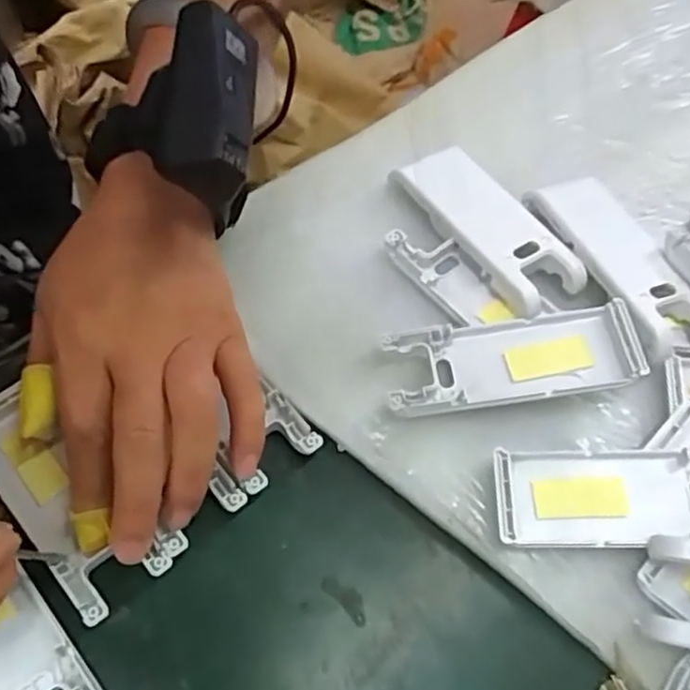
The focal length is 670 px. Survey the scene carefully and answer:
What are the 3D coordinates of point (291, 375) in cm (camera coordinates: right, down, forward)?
(-2.5, 1.4, 29.8)

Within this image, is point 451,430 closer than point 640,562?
No

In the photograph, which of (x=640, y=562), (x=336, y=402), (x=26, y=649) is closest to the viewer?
(x=26, y=649)

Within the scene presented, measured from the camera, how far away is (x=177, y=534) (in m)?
0.253

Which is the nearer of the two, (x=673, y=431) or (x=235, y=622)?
(x=235, y=622)

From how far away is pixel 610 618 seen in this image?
0.253 meters

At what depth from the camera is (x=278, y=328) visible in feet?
1.019

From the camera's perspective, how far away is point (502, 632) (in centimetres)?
25.4

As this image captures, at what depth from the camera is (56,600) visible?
0.793 ft

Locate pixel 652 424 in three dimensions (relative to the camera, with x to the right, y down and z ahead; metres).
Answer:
(0.133, 0.036, 0.299)

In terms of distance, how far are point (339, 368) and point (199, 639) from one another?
0.131 metres

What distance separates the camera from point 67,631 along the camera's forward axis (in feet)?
0.775

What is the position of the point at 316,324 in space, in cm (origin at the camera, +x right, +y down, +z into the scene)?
(-1.4, -0.8, 31.6)

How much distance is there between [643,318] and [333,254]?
0.469ft

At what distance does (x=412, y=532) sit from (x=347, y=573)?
3.2 centimetres

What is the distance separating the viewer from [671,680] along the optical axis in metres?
0.239

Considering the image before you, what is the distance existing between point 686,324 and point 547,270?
0.215 ft

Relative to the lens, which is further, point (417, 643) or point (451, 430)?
point (451, 430)

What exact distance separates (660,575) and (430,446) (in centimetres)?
10.1

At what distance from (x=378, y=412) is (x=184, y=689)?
0.138 meters

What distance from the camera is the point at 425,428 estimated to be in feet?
0.956

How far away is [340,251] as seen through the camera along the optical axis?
340 millimetres

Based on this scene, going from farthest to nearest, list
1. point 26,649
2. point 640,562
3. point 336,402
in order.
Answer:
point 336,402
point 640,562
point 26,649
